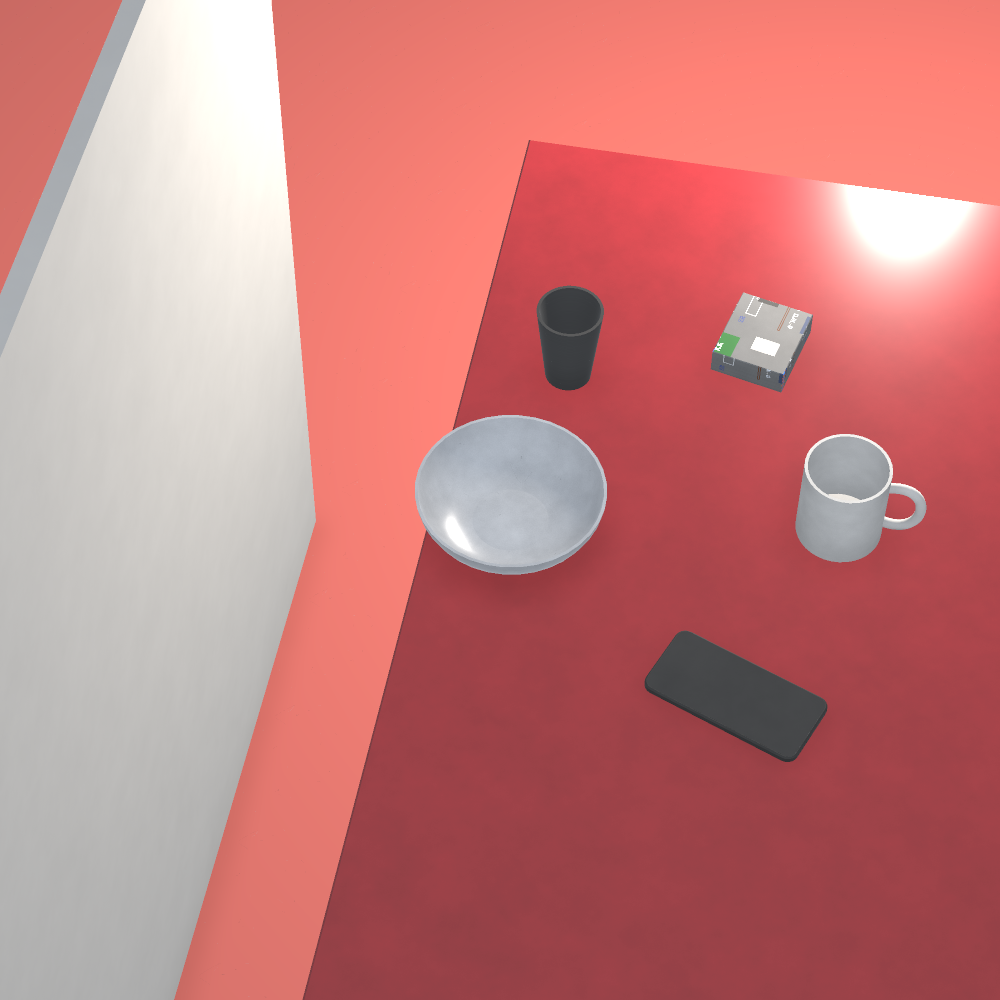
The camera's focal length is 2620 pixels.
Report the depth value at the phone @ (x=736, y=696). Use metres.
2.39
Report the depth value at the mug @ (x=849, y=498). Use metres.
2.53
Report the depth value at the bowl @ (x=510, y=494). Use metres.
2.53
Report the depth value at the box @ (x=761, y=342). Use metres.
2.62
Report the depth value at pixel (x=457, y=496). Use metres.
2.52
